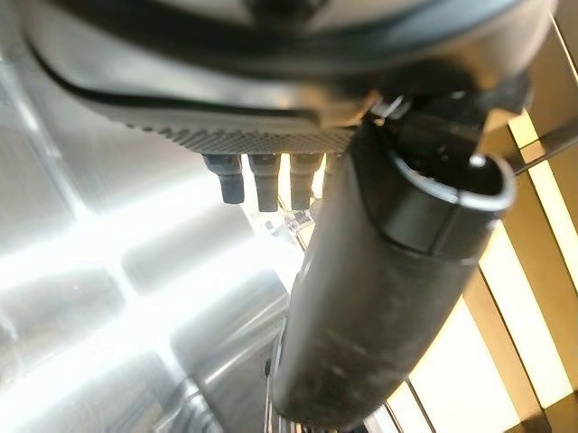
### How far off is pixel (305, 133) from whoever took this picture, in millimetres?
Roughly 73 millimetres.

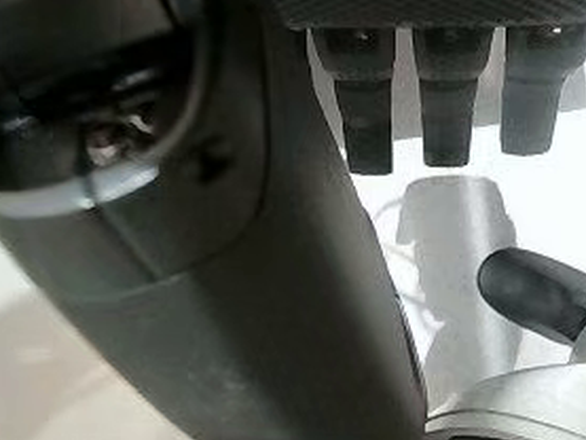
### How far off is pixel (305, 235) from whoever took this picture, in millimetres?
Roughly 61 millimetres.

